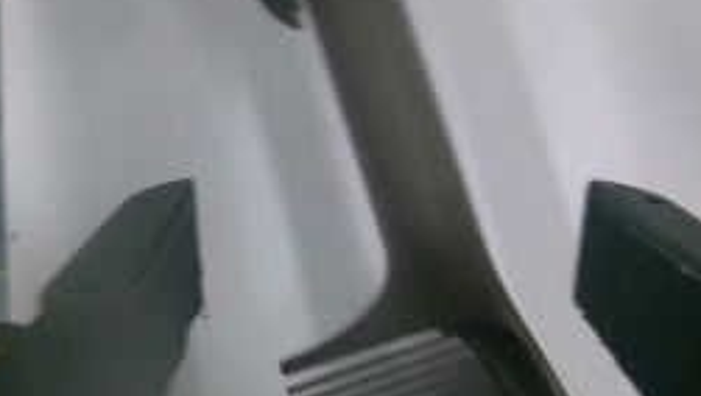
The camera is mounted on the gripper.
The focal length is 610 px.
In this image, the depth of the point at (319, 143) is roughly nineteen centimetres.
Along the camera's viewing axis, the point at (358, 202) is nineteen centimetres out.
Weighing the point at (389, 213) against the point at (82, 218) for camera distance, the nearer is the point at (389, 213).
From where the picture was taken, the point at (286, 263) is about eighteen centimetres away.
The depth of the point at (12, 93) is nineteen centimetres.
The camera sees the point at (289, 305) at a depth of eighteen centimetres.
